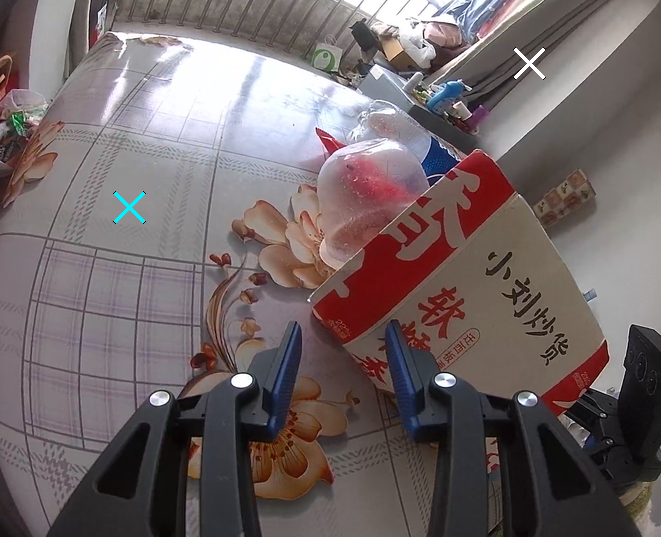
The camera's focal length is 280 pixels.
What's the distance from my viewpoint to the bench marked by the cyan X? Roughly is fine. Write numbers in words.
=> One hundred thirty millimetres.
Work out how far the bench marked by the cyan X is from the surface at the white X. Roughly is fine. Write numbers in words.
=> One thousand seven hundred eighty-one millimetres.
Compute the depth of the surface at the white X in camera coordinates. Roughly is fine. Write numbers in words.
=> Nine hundred nine millimetres.
